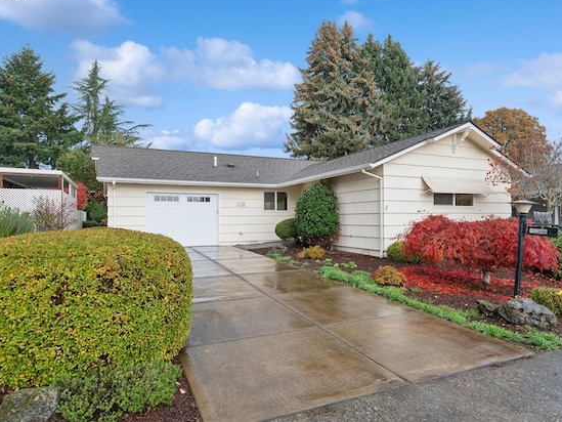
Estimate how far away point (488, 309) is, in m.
4.71
